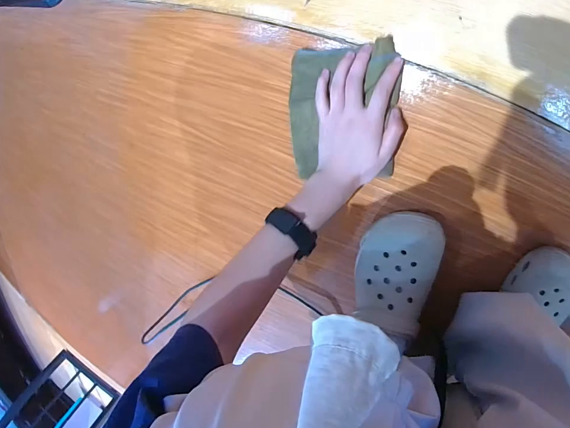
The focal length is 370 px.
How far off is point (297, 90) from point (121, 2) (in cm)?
36.8

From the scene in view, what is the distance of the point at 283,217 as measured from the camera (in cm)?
38.4

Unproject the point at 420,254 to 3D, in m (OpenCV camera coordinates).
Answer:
(0.151, 0.046, 0.388)

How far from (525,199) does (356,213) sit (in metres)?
0.211

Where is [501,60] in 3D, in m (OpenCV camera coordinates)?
(0.216, -0.165, 0.306)

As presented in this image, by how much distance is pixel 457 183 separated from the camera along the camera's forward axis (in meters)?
0.383

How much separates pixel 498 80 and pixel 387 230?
0.700 feet

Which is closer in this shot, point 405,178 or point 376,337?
point 376,337

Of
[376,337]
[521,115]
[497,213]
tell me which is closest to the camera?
[376,337]

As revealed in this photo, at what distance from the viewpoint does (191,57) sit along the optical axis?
1.526 feet

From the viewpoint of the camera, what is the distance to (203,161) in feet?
1.724

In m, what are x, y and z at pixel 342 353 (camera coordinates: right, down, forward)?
(0.023, 0.062, 0.152)

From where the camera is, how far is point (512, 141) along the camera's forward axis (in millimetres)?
335

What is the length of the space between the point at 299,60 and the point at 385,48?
9.8 centimetres

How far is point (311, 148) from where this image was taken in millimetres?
429

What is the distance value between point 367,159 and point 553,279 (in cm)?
26.0

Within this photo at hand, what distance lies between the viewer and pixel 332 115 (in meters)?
0.380

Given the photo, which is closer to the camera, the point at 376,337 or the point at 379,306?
the point at 376,337

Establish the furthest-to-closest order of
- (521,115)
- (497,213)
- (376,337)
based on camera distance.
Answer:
(497,213), (521,115), (376,337)

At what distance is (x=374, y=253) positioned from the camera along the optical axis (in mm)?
420

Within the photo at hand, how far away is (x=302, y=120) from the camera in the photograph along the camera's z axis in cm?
42.2

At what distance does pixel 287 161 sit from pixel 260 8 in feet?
0.646
